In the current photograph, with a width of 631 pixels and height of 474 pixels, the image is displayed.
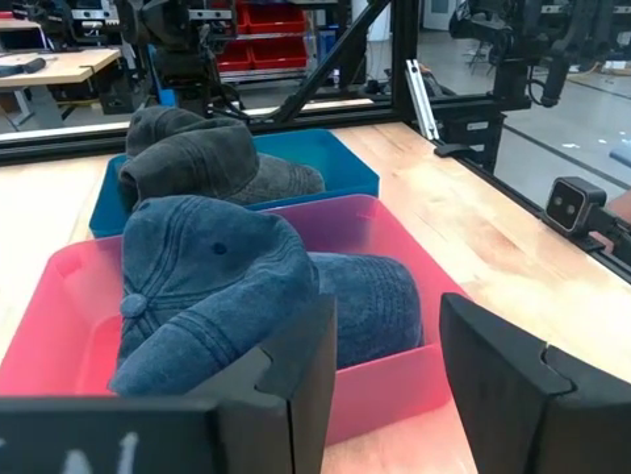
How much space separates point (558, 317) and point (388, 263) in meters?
0.166

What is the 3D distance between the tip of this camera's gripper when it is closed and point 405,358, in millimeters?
138

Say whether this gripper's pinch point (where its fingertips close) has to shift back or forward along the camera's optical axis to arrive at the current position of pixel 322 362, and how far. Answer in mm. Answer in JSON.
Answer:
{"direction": "back", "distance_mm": 25}

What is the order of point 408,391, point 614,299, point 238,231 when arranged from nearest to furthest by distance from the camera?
point 408,391, point 238,231, point 614,299

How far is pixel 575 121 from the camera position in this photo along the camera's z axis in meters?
3.284

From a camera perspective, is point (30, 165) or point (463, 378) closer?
point (463, 378)

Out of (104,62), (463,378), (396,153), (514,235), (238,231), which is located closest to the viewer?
(463,378)

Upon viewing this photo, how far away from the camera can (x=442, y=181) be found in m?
0.564

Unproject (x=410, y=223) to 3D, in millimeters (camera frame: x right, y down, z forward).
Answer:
(108, -16, 474)

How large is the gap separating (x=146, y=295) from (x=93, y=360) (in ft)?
0.248

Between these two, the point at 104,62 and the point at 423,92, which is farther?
the point at 104,62

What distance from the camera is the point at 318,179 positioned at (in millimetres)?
463

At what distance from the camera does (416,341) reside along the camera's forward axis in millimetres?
275

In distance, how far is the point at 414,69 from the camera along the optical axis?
2.460 feet

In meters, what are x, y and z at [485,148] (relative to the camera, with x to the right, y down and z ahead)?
(0.352, -0.183, 0.852)

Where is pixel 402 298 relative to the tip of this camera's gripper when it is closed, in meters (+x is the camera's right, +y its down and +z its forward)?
(0.039, 0.021, 0.173)

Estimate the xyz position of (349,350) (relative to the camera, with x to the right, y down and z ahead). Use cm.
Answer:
(2.1, 7.0, 26.0)

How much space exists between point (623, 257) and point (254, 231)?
1.181 ft

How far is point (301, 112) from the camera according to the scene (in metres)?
0.805

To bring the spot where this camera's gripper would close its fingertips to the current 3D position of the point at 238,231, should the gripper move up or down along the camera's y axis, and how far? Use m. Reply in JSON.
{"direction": "up", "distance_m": 0.024}

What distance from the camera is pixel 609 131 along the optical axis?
309.5 centimetres

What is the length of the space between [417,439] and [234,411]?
25.0 centimetres

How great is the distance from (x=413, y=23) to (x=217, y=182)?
0.529 m

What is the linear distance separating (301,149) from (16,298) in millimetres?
334

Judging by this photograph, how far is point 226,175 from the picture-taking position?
386mm

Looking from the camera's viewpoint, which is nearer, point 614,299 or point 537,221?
point 614,299

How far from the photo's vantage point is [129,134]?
1.521 ft
